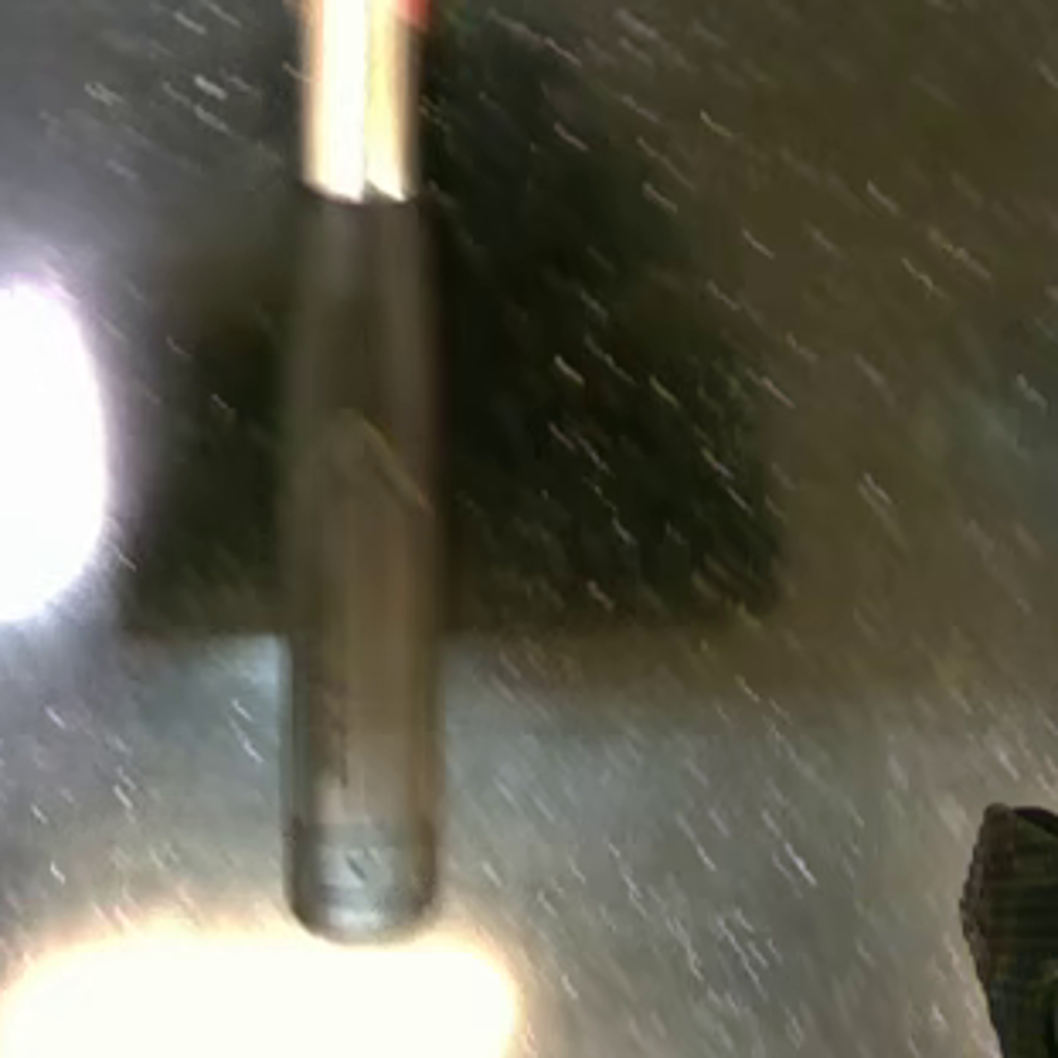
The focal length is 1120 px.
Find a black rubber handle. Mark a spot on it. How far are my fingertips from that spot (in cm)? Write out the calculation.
Where the fingertips would meet: pixel (469, 828), depth ≈ 9.9 cm
Black rubber handle: pixel (362, 542), depth ≈ 10.7 cm
Forward = object depth - fingertip depth = 10.7 - 9.9 = 0.8 cm
Right of the fingertips ≈ -1.0 cm
Down from the fingertips ≈ -2.5 cm
Distance = √(forward² + right² + down²) = √(0.8² + (-1.0)² + (-2.5)²) = 2.8 cm
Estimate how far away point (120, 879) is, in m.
0.130
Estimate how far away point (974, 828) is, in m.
0.133
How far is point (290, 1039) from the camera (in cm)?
13.8
